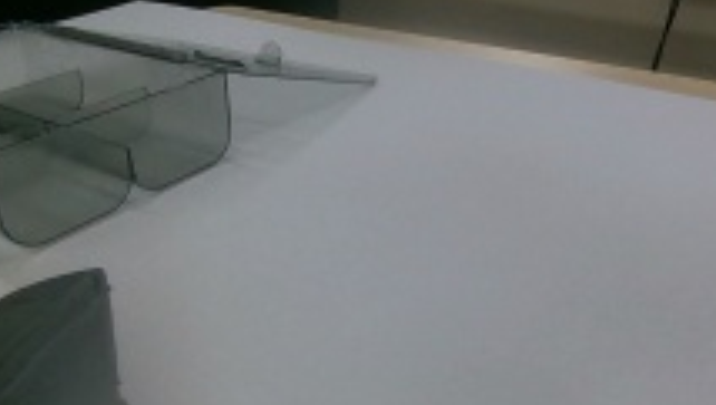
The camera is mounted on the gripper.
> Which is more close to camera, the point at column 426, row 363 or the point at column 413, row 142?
point at column 426, row 363
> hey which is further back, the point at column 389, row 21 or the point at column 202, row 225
point at column 389, row 21
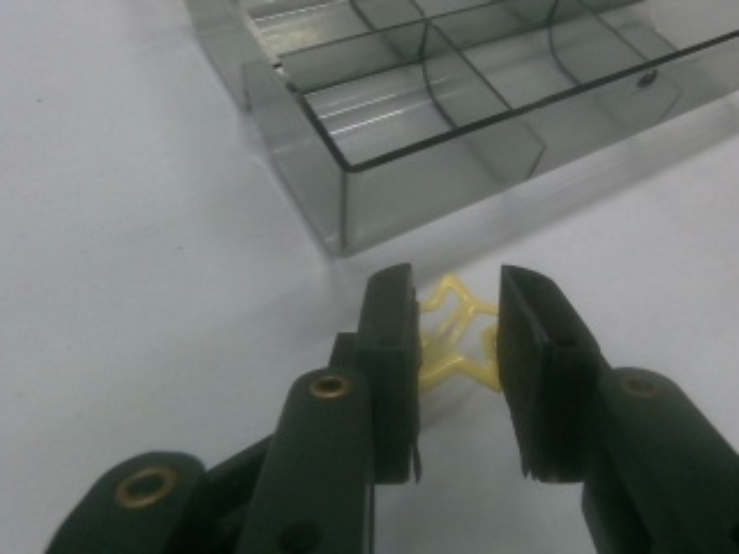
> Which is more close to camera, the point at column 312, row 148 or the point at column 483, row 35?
point at column 312, row 148
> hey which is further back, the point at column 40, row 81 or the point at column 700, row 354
point at column 40, row 81
